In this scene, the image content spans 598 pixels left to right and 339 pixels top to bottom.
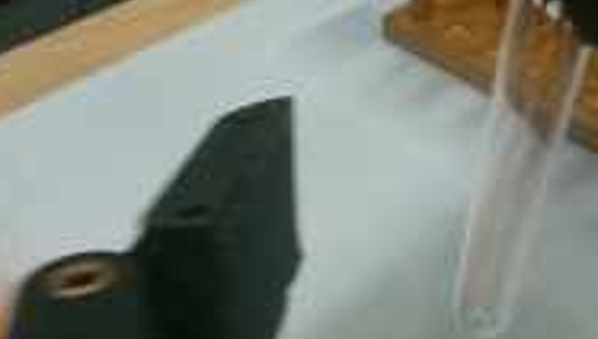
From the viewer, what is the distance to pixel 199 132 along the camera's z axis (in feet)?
1.201

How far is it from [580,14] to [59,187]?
0.997 feet

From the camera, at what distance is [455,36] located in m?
0.373

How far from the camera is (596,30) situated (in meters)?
0.090

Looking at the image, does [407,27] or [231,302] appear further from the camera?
[407,27]

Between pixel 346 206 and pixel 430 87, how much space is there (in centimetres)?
9.3

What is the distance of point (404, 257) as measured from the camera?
0.952 ft

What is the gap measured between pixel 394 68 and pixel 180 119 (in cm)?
11.8

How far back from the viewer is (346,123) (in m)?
0.356

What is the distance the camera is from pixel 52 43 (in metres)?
0.485

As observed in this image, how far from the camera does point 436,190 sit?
314 millimetres

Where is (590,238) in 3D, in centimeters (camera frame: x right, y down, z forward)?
(12.3, 2.9, 28.2)

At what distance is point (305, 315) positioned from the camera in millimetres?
278

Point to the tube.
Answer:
(519,171)

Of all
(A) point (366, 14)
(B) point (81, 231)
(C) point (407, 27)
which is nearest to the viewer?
(B) point (81, 231)

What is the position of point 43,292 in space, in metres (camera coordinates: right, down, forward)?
(-0.024, 0.012, 0.072)

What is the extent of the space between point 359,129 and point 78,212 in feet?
0.448

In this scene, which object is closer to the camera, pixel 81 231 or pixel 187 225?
pixel 187 225
